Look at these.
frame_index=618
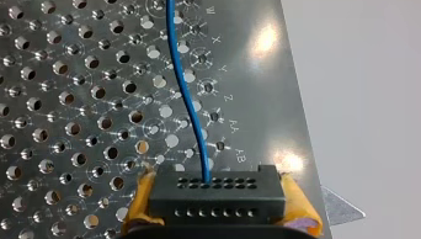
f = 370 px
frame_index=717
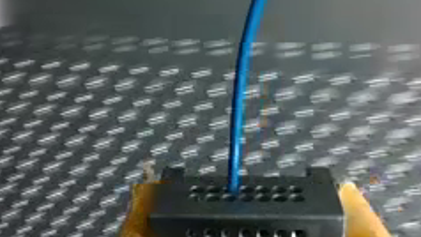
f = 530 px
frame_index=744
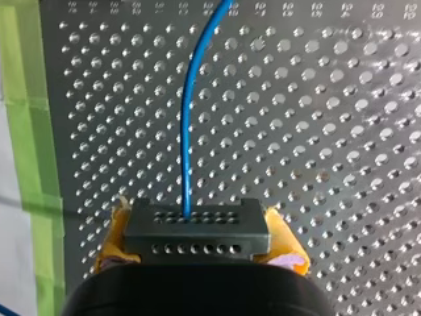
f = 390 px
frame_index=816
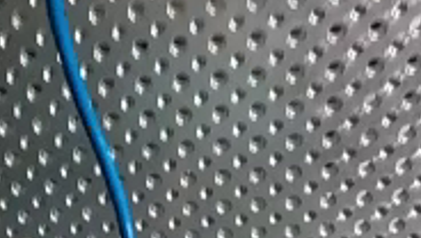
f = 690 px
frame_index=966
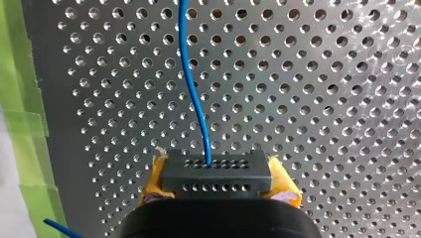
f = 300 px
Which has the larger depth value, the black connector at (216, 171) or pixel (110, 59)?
Pixel (110, 59).
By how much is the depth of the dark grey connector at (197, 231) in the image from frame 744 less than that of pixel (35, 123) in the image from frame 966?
0.188 meters.
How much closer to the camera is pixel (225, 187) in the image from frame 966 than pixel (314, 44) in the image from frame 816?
0.255 meters.
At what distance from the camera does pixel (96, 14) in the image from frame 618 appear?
0.248 meters.
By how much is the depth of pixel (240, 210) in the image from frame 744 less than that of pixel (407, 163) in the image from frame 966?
0.163 meters.
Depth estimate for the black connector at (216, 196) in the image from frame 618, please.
0.109 meters.
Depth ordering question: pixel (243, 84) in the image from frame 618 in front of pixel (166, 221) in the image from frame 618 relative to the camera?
No.
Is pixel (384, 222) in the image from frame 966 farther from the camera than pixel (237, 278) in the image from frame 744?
Yes.
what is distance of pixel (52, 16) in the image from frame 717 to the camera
0.331 meters.
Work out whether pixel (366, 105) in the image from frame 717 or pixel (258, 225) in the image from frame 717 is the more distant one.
Pixel (366, 105) in the image from frame 717.
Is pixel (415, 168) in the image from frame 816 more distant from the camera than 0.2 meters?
Yes.
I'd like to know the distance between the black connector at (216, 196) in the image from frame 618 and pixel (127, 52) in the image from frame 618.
0.162 meters.
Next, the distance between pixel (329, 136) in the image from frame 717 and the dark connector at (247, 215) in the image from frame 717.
0.194 meters.
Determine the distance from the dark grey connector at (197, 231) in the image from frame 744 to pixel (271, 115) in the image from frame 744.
0.222 meters.
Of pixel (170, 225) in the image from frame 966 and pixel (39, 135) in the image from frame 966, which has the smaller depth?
Pixel (170, 225) in the image from frame 966.
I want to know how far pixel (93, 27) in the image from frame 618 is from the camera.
0.245 meters.
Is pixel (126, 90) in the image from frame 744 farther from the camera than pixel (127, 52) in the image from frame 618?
Yes.
